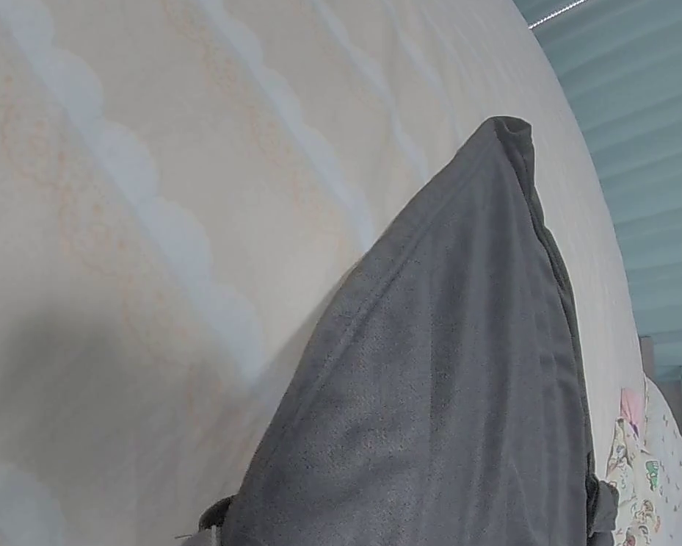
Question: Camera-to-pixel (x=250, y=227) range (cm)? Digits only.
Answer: 12.2

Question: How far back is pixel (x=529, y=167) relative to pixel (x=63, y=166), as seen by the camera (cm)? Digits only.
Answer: 24.9

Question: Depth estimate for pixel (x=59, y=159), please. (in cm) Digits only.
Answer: 8.1

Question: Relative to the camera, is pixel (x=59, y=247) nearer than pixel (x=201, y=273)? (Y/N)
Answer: Y

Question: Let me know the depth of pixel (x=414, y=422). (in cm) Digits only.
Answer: 15.1

